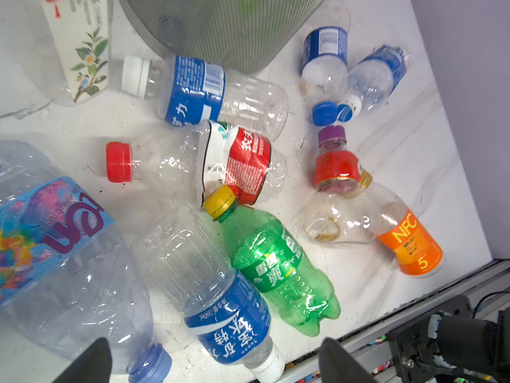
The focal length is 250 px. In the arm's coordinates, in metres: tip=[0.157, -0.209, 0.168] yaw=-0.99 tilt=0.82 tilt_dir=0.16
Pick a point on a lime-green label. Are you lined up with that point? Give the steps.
Lime-green label: pixel (275, 266)
Going straight down, the gripper lands at: (155, 318)
Offset right in the image ≈ 0.095 m
Offset up in the image ≈ 0.038 m
Image right, in the arm's axes = (cos(yaw), sin(yaw)) = (cos(-0.99), sin(-0.99)) = (0.549, -0.836)
Image up, in the arm's axes = (-sin(yaw), cos(yaw)) = (0.836, 0.549)
Move = offset right × image right + offset up × image up = 0.095 × (0.549, -0.836) + 0.038 × (0.836, 0.549) = (0.084, -0.059) m
New position = tip + move = (0.157, -0.209) + (0.084, -0.059) = (0.241, -0.268) m
Distance to move = √(0.084² + (-0.059)²) = 0.103 m
Lined up (within 0.02 m)? 0.103 ≥ 0.02, so no
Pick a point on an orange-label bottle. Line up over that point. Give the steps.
Orange-label bottle: pixel (408, 239)
Going straight down, the gripper lands at: (155, 318)
Offset right in the image ≈ 0.304 m
Offset up in the image ≈ 0.072 m
Image right, in the arm's axes = (cos(yaw), sin(yaw)) = (cos(-0.99), sin(-0.99)) = (0.549, -0.836)
Image up, in the arm's axes = (-sin(yaw), cos(yaw)) = (0.836, 0.549)
Move = offset right × image right + offset up × image up = 0.304 × (0.549, -0.836) + 0.072 × (0.836, 0.549) = (0.227, -0.215) m
New position = tip + move = (0.157, -0.209) + (0.227, -0.215) = (0.384, -0.424) m
Distance to move = √(0.227² + (-0.215)²) = 0.313 m
Lined up already (within 0.02 m)? 0.313 ≥ 0.02, so no
